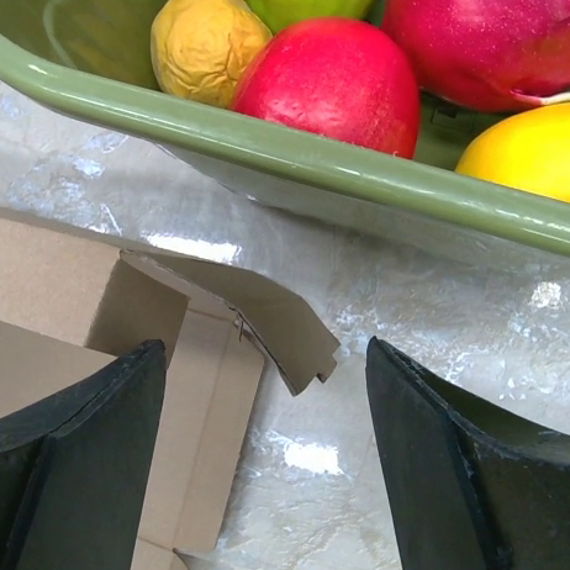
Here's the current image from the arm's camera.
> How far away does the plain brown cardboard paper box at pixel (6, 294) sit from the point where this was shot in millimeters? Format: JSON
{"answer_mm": 140}
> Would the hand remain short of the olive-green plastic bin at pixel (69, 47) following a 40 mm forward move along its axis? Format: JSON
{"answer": true}
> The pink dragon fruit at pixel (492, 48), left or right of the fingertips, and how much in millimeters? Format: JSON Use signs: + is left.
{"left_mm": -80}
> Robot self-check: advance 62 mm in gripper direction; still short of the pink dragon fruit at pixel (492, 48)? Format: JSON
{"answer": true}
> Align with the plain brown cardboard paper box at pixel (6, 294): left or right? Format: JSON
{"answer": "left"}
